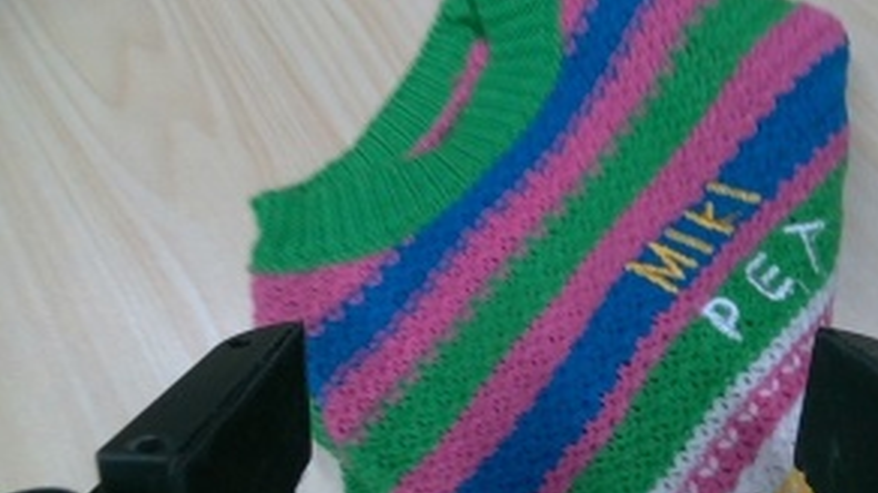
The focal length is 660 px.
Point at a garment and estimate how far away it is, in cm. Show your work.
Pixel: (548, 263)
Edges: (257, 311), (825, 311)
Size in pixels = 825 − 257 = 568 px
Physical size ≈ 13.0 cm
Distance from the camera = focal length × physical size / size in pixels = 660 × 13.0 / 568 = 15.1 cm
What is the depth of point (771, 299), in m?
0.13
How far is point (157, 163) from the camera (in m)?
0.20
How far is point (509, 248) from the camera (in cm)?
16.1
